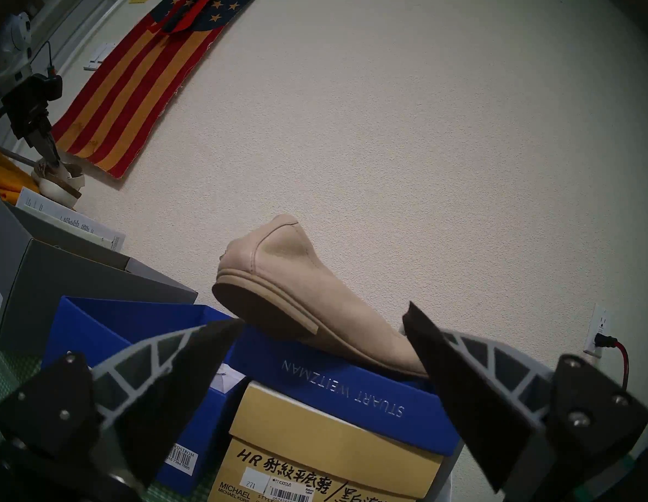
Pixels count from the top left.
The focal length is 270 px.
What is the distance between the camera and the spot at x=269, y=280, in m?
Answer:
0.134m.
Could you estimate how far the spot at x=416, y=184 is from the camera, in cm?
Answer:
54.3cm.
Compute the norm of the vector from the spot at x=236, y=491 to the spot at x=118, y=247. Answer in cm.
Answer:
48.4cm.
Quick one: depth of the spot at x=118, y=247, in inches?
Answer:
18.1in.
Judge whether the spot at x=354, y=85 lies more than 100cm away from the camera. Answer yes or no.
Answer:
No.
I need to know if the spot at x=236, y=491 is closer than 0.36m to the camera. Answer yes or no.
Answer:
Yes.
